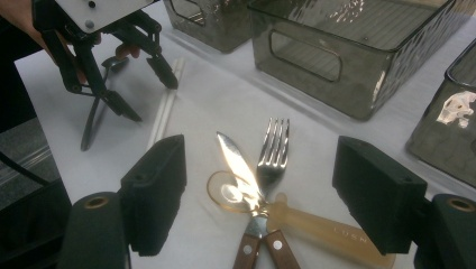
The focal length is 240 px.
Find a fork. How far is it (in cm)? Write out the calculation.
Pixel: (273, 155)
Opposite edges: (260, 153), (286, 160)
Size in pixels = sqrt((286 - 260)**2 + (160 - 153)**2) = 27 px
True size ~ 2.4 cm
Distance from the camera = focal length * true size / size in pixels = 240 * 2.4 / 27 = 21.3 cm
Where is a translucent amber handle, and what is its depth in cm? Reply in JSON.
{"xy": [346, 239], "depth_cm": 15.3}
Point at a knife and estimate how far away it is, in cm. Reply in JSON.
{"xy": [255, 233], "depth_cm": 17.1}
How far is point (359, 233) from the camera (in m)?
0.153
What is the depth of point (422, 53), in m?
0.235
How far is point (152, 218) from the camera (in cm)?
6.7
